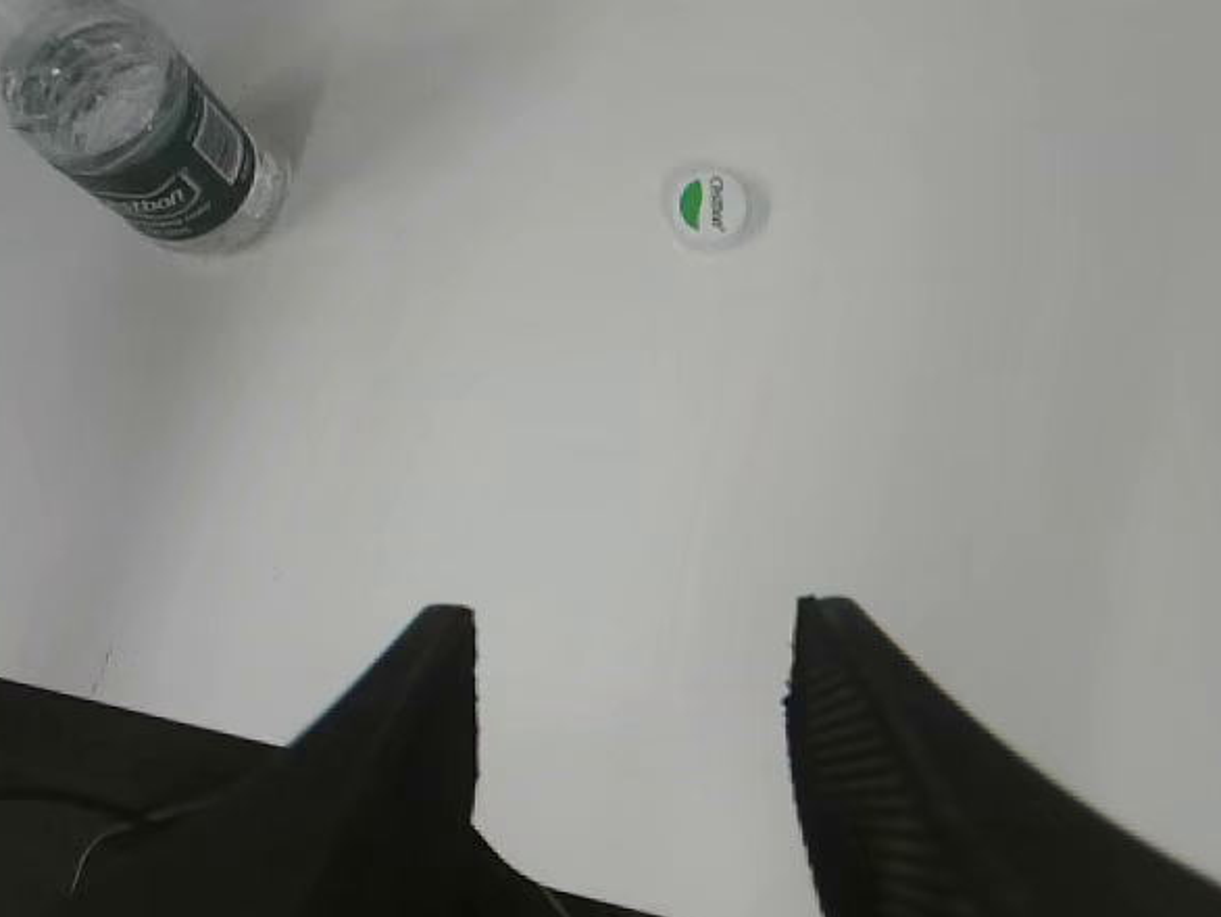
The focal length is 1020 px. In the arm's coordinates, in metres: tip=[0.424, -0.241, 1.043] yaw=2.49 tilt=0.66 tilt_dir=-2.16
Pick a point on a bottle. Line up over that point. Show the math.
Bottle: at (140, 128)
Spot straight below the gripper: (655, 696)
Offset right in the picture ≈ -0.165 m
Offset up in the picture ≈ 0.181 m
Picture right, in the arm's axes = (cos(yaw), sin(yaw)) = (cos(2.49), sin(2.49)) = (-0.795, 0.606)
Picture up, in the arm's axes = (-sin(yaw), cos(yaw)) = (-0.606, -0.795)
Move = offset right × picture right + offset up × picture up = -0.165 × (-0.795, 0.606) + 0.181 × (-0.606, -0.795) = (0.021, -0.244) m
New position = tip + move = (0.424, -0.241) + (0.021, -0.244) = (0.445, -0.485) m
Distance to move = √(0.021² + (-0.244)²) = 0.245 m
Already lined up (within 0.02 m)? 0.245 ≥ 0.02, so no
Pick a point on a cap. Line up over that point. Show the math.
Cap: at (705, 205)
Spot straight below the gripper: (655, 696)
Offset right in the picture ≈ 0.022 m
Offset up in the picture ≈ 0.192 m
Picture right, in the arm's axes = (cos(yaw), sin(yaw)) = (cos(2.49), sin(2.49)) = (-0.795, 0.606)
Picture up, in the arm's axes = (-sin(yaw), cos(yaw)) = (-0.606, -0.795)
Move = offset right × picture right + offset up × picture up = 0.022 × (-0.795, 0.606) + 0.192 × (-0.606, -0.795) = (-0.134, -0.139) m
New position = tip + move = (0.424, -0.241) + (-0.134, -0.139) = (0.290, -0.380) m
Distance to move = √((-0.134)² + (-0.139)²) = 0.193 m
Already lined up (within 0.02 m)? 0.193 ≥ 0.02, so no
